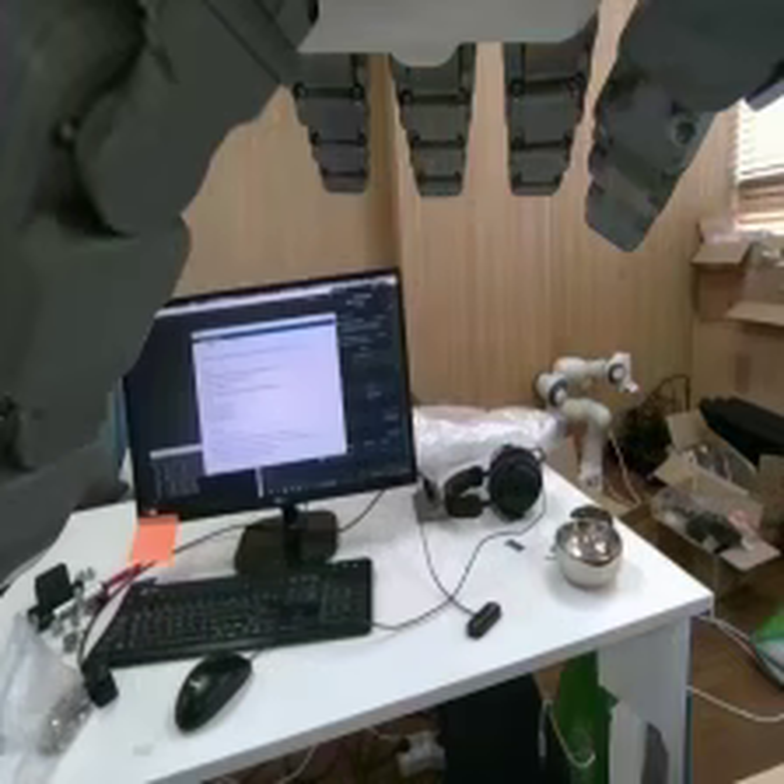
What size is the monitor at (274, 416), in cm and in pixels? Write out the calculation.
True size: about 52.5 cm
Opposite edges: (132, 429), (407, 404)
Size in pixels = sqrt((407 - 132)^2 + (429 - 404)^2) = 276 px
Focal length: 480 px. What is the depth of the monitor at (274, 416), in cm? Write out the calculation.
Distance from the camera = focal length * true size / size in pixels = 480 * 52.5 / 276 = 91.3 cm
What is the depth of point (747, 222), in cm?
291.5
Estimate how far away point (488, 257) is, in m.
2.581
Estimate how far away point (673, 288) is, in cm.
303.6
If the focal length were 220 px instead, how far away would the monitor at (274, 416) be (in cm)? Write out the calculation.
Distance from the camera = focal length * true size / size in pixels = 220 * 52.5 / 276 = 41.8 cm
